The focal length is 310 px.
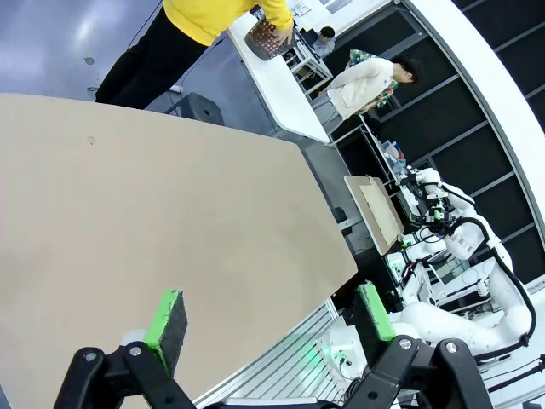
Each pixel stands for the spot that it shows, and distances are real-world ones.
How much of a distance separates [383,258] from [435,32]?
11.916 ft

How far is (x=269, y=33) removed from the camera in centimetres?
130.7

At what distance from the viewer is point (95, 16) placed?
1.877 metres

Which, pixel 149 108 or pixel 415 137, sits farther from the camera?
pixel 415 137

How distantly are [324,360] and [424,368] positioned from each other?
1.017 meters

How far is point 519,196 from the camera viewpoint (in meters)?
3.288

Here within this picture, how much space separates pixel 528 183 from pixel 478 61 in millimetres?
1805

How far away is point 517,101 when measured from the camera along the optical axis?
3.062 meters

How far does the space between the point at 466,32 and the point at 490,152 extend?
176.4cm

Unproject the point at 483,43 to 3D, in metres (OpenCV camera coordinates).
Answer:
(2.967, -2.336, 3.168)

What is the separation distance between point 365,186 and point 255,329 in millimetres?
1862

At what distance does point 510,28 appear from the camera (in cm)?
284.7

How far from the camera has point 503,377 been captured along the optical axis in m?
2.636

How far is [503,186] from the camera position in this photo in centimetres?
341.4

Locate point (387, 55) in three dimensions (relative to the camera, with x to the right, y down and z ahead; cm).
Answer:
(171.8, -229.6, 402.4)

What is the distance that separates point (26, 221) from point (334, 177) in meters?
4.195

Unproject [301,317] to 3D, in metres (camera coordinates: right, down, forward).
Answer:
(0.074, 0.277, 0.760)

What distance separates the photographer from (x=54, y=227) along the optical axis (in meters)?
0.380

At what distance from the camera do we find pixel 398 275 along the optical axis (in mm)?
2019

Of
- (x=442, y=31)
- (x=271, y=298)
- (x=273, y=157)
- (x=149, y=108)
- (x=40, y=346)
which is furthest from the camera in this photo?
(x=442, y=31)

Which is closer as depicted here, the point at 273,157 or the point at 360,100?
the point at 273,157

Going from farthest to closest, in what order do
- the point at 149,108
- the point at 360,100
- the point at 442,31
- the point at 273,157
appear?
the point at 442,31 → the point at 360,100 → the point at 149,108 → the point at 273,157

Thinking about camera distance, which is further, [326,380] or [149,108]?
[149,108]
